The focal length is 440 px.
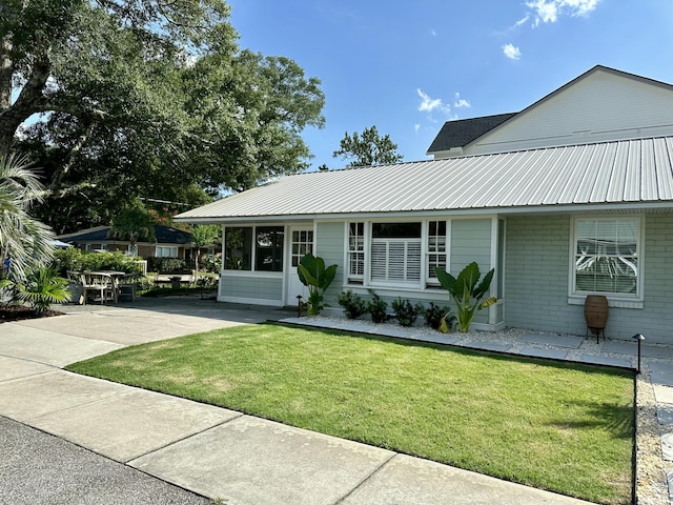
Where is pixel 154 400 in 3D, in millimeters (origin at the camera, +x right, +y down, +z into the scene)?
(-2061, 1669, 4965)

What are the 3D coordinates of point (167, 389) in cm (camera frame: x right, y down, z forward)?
(-203, 165, 528)

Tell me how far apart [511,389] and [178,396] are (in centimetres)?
395

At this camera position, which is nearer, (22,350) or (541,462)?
(541,462)

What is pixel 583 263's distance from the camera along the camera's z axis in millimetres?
8992

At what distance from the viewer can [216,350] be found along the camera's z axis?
23.4ft

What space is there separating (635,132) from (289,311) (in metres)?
13.7

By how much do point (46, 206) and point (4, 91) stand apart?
5080 mm

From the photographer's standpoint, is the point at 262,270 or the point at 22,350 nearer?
the point at 22,350

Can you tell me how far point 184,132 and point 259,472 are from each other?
13516 mm

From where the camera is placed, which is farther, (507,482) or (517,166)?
(517,166)

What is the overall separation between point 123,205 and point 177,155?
17.4ft

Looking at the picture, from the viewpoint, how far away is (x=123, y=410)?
15.2 feet

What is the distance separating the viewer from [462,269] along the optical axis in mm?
9258

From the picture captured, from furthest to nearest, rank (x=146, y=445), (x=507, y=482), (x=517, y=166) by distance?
(x=517, y=166) > (x=146, y=445) > (x=507, y=482)

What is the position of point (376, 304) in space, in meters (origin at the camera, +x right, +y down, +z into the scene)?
(0.93, 1.20, 10.13)

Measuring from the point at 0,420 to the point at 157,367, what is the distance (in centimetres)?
202

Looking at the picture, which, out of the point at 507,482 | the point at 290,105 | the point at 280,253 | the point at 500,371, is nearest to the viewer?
the point at 507,482

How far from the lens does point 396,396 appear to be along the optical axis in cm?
502

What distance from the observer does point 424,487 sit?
3111mm

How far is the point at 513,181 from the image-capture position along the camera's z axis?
32.6ft

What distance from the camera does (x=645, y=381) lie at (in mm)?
5797

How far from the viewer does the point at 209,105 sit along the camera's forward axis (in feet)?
52.7
